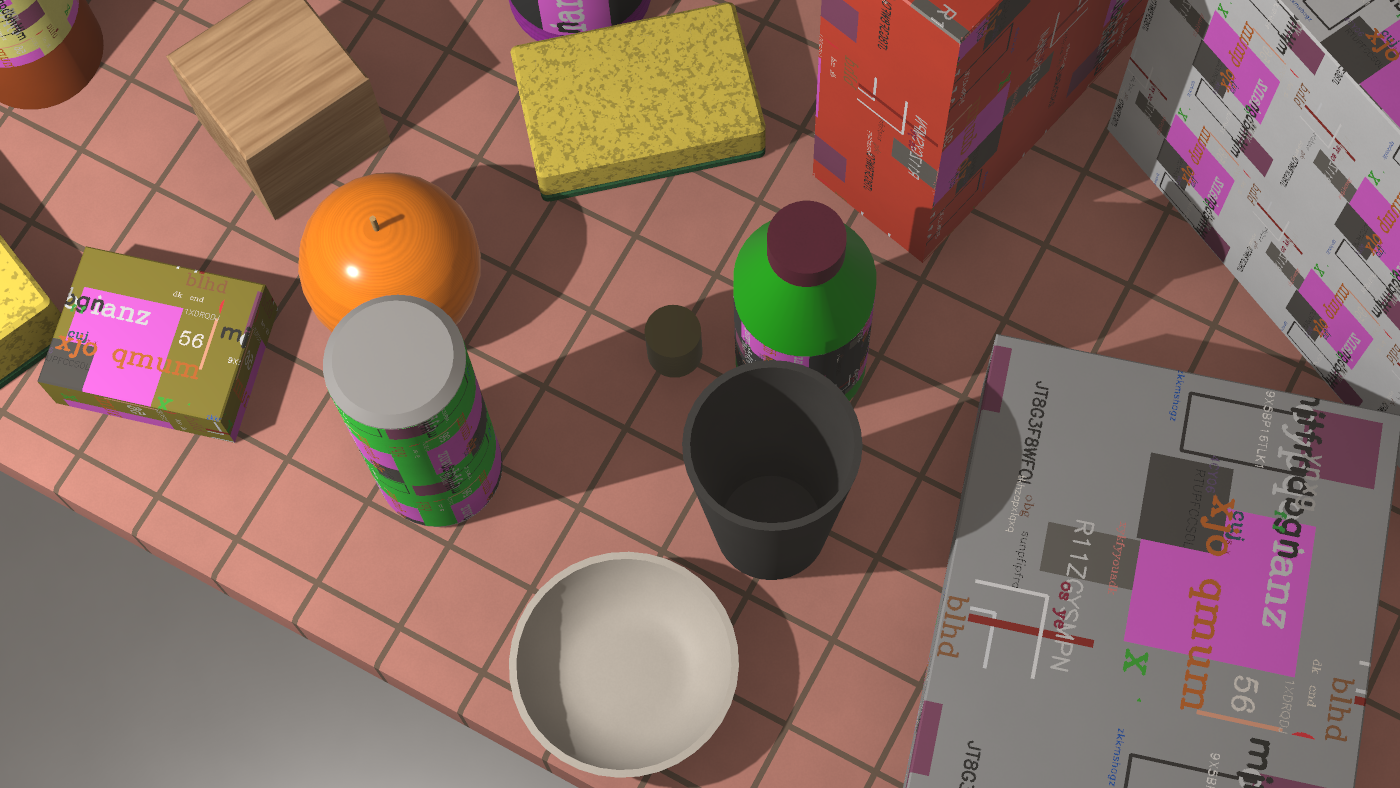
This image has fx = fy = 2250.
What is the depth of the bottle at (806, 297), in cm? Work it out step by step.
Physical size: about 5.5 cm
Opposite edges: (733, 288), (873, 306)
Size in pixels = sqrt((873 - 733)^2 + (306 - 288)^2) = 141 px
Distance from the camera = focal length * physical size / size in pixels = 2250 * 5.5 / 141 = 87.8 cm
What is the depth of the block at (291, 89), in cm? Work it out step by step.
Physical size: about 7.0 cm
Opposite edges: (215, 141), (347, 52)
Size in pixels = sqrt((347 - 215)^2 + (141 - 52)^2) = 159 px
Distance from the camera = focal length * physical size / size in pixels = 2250 * 7.0 / 159 = 99.1 cm
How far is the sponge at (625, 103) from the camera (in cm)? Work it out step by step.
Physical size: about 10.1 cm
Opposite edges: (526, 124), (752, 77)
Size in pixels = sqrt((752 - 526)^2 + (124 - 77)^2) = 231 px
Distance from the camera = focal length * physical size / size in pixels = 2250 * 10.1 / 231 = 98.4 cm
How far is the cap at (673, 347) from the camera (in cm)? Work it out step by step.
Physical size: about 3.2 cm
Opposite edges: (670, 305), (676, 377)
Size in pixels = sqrt((676 - 670)^2 + (377 - 305)^2) = 72 px
Distance from the camera = focal length * physical size / size in pixels = 2250 * 3.2 / 72 = 100.0 cm
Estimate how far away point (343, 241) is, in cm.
91.6
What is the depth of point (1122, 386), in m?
0.896
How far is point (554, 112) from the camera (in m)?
0.979
